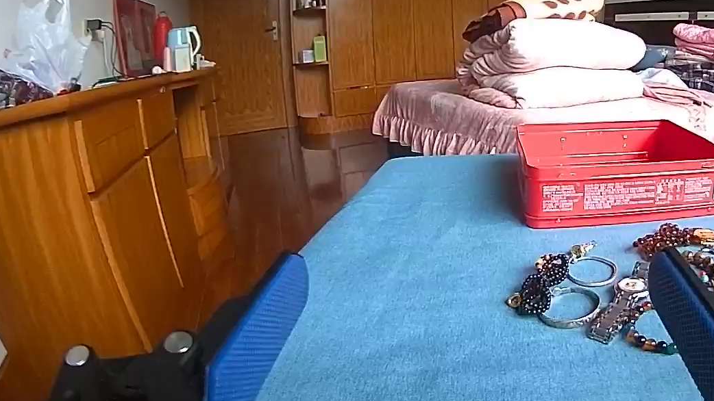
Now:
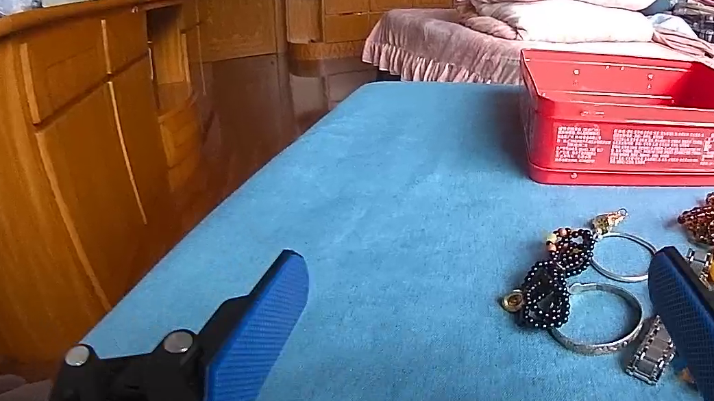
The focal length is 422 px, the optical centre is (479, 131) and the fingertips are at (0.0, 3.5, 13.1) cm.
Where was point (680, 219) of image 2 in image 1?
[635, 244]
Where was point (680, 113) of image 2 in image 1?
[639, 167]
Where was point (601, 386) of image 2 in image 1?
[572, 345]
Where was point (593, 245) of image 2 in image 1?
[569, 264]
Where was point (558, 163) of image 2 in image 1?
[545, 212]
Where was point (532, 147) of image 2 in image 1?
[526, 203]
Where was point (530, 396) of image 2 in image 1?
[526, 351]
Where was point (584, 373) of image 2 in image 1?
[561, 338]
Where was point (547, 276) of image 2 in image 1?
[536, 284]
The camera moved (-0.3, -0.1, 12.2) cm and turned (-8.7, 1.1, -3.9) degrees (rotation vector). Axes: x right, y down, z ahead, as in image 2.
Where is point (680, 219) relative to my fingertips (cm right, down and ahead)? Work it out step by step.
In image 1: (635, 244)
Lens distortion: too large to triangulate
Depth by eye ≈ 26.0 cm
Right of the camera ≈ 13.7 cm
Down from the camera ≈ 6.0 cm
From the fingertips = (right, down, depth) - fingertips = (13.7, 6.0, 26.0) - (0.0, 3.5, 13.1) = (13.7, 2.5, 12.9) cm
If I closed now, would that point be between the fingertips? no
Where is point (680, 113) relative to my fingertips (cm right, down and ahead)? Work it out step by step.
In image 1: (639, 167)
Lens distortion: too large to triangulate
Depth by eye ≈ 30.2 cm
Right of the camera ≈ 15.7 cm
Down from the camera ≈ -1.4 cm
From the fingertips = (right, down, depth) - fingertips = (15.7, -1.4, 30.2) - (0.0, 3.5, 13.1) = (15.7, -4.9, 17.1) cm
If I closed now, would that point be between the fingertips? no
